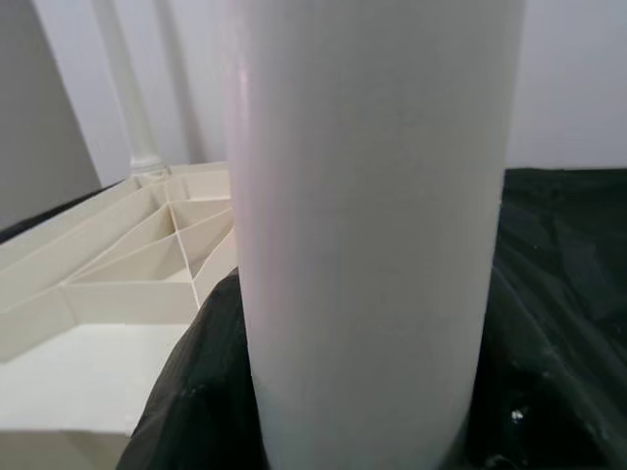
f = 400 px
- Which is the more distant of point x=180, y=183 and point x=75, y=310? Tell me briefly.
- For point x=180, y=183 versus point x=75, y=310, the deeper object is point x=180, y=183.
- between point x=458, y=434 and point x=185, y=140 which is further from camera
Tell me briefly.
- Of the pair point x=458, y=434 and point x=185, y=140, the one farther out is point x=185, y=140.
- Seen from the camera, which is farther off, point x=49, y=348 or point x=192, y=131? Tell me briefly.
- As for point x=49, y=348 and point x=192, y=131, the farther away is point x=192, y=131.
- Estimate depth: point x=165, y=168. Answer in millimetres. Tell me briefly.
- The camera is separated from point x=165, y=168 by 597 millimeters.
